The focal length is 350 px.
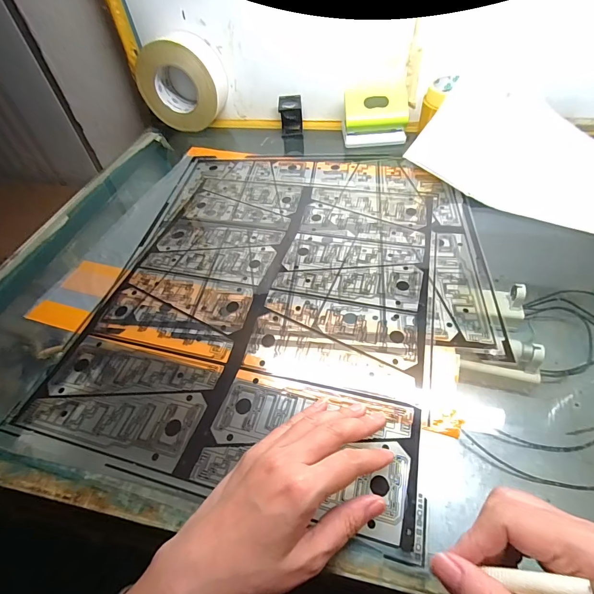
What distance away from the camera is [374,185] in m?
0.49

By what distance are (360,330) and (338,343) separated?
25 mm

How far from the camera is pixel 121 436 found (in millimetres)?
283

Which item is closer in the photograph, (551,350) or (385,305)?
(385,305)

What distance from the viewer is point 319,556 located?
7.98 inches

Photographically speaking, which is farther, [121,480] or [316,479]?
[121,480]

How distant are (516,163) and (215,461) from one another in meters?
0.52

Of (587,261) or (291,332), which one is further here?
(587,261)

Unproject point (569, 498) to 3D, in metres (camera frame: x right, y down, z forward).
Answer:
(0.295, 0.218, 0.373)

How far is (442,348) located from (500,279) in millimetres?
365

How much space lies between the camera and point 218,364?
12.55 inches

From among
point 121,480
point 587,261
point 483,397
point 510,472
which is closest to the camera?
point 121,480

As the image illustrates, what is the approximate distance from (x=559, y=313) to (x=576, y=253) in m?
0.10

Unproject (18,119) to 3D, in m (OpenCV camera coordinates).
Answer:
(-0.717, -0.457, 0.890)

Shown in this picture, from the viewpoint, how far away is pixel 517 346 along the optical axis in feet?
1.40

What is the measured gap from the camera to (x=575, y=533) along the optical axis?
0.562ft

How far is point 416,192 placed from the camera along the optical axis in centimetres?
47.0

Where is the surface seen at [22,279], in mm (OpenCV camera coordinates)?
(-356, -23, 449)

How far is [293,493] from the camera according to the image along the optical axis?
0.20m

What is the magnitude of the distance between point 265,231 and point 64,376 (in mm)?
267

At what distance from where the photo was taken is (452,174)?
0.46 meters

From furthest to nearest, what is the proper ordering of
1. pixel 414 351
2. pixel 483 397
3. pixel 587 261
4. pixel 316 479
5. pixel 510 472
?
pixel 587 261
pixel 483 397
pixel 510 472
pixel 414 351
pixel 316 479

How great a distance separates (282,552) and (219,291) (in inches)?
9.83
